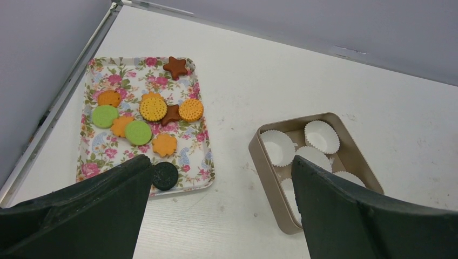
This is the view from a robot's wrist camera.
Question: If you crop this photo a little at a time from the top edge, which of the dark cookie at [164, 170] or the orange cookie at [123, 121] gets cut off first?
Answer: The orange cookie

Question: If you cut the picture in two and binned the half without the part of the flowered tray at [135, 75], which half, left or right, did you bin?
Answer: Right

